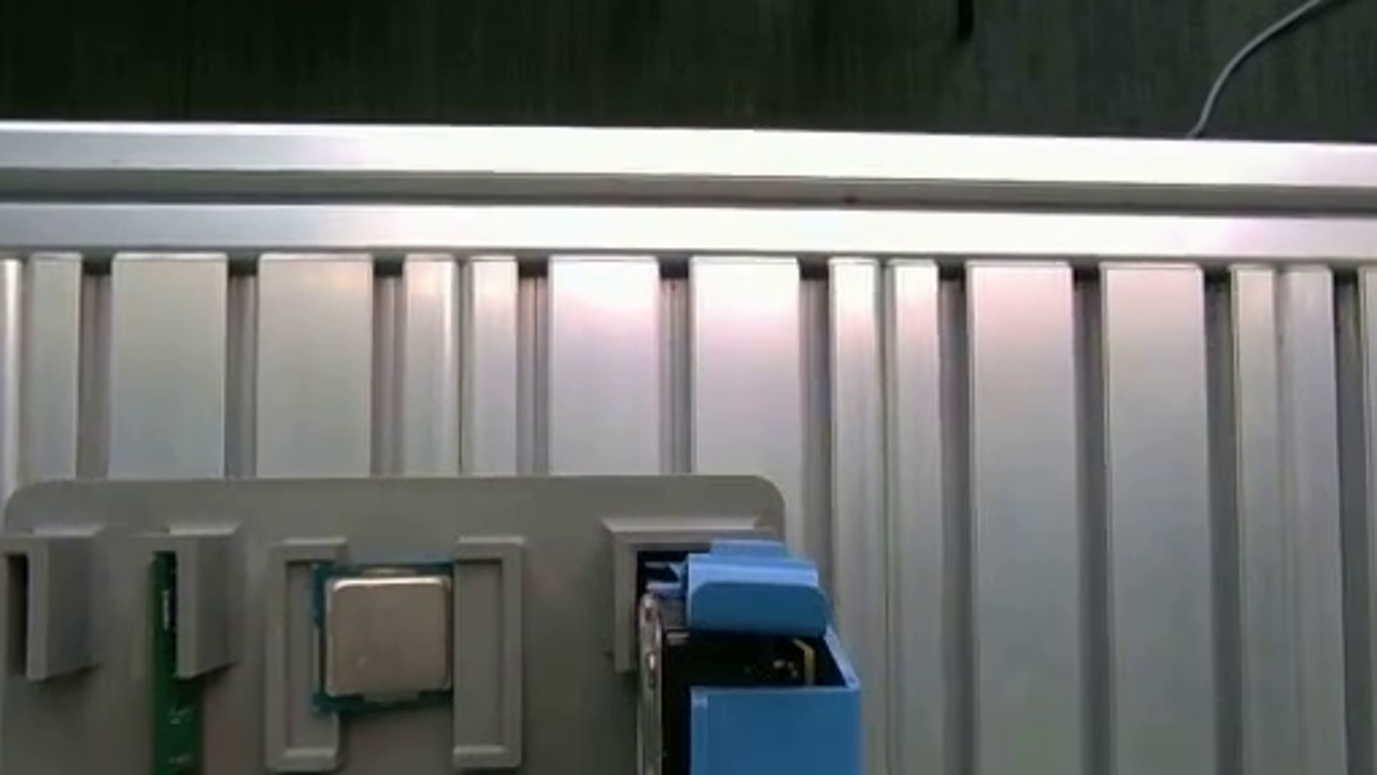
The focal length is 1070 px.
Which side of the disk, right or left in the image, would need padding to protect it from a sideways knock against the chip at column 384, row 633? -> left
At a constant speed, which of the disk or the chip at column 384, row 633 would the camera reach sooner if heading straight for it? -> the disk
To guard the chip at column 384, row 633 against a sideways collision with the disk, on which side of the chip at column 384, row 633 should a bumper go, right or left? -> right
